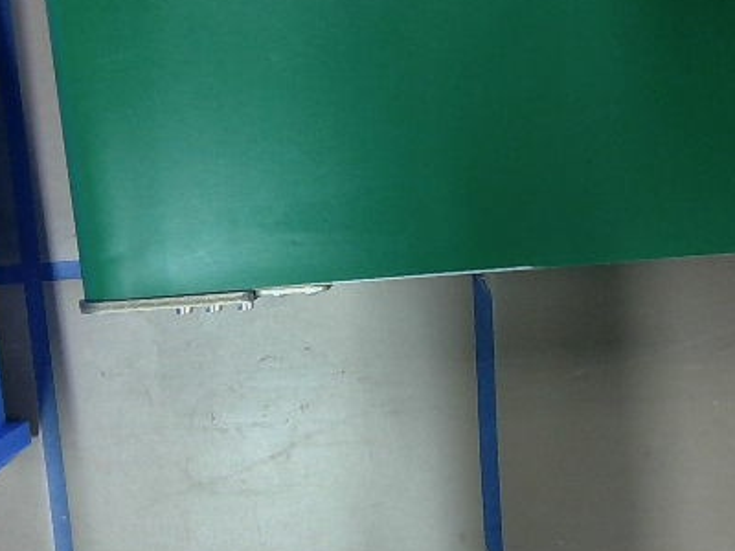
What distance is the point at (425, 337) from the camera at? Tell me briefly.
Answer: 46.1 centimetres from the camera.
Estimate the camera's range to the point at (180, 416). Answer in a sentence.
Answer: It's roughly 47.4 centimetres from the lens.
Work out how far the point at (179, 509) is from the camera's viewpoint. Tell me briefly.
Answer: Around 48.1 centimetres.
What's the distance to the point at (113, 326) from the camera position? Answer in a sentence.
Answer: It's about 47.0 centimetres away.
